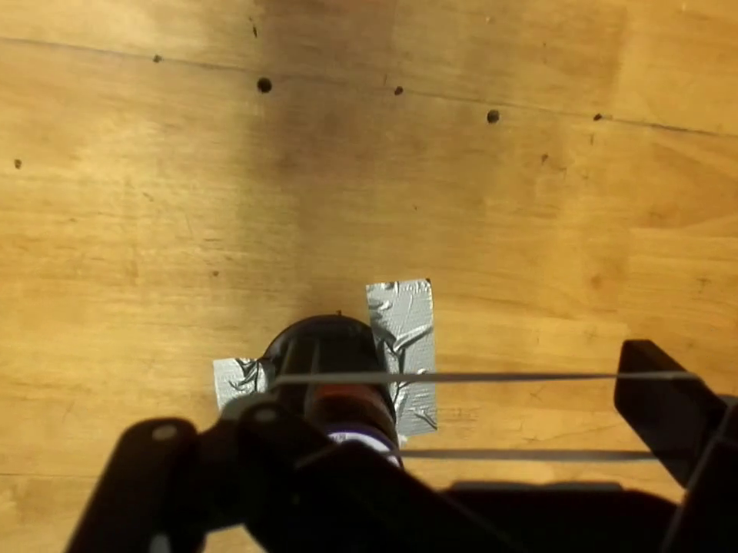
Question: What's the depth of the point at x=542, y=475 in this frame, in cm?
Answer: 46.9

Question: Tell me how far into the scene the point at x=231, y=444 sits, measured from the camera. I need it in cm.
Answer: 11.1

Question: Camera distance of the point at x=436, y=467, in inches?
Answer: 17.9

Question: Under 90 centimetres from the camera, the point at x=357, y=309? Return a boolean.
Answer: True

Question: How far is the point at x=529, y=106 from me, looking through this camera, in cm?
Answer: 39.9

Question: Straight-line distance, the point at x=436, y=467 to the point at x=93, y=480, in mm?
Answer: 262

